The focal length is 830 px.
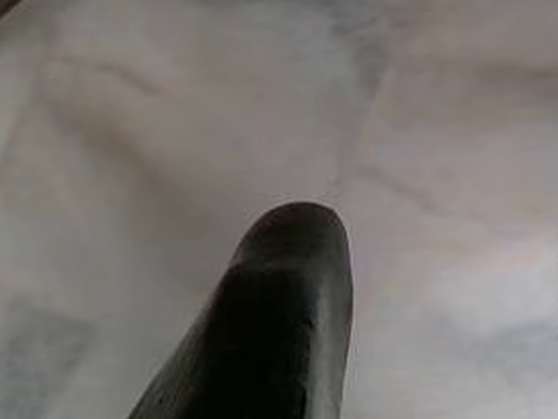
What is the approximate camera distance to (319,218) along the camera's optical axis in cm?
9.0

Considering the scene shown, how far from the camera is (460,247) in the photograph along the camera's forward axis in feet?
2.112

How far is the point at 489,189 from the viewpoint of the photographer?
64.7 centimetres

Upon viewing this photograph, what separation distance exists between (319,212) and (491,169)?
58.4 centimetres

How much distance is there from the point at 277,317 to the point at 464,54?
0.635 m

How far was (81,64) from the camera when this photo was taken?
0.741m

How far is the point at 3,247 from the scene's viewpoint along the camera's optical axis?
0.717m

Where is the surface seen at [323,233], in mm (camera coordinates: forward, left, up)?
(86, -5, -2)

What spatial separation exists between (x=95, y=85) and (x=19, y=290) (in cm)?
18.2

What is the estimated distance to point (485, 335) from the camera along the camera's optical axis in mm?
630

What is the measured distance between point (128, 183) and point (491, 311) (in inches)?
12.36

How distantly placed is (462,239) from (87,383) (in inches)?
12.50

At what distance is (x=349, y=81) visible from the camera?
0.684 meters

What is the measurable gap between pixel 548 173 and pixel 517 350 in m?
0.141

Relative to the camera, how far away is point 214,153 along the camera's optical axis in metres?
0.696

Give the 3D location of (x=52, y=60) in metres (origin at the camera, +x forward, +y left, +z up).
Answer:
(0.749, 0.197, 0.131)

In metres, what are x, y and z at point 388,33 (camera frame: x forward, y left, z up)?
(0.685, -0.093, 0.147)

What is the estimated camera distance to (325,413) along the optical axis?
67mm
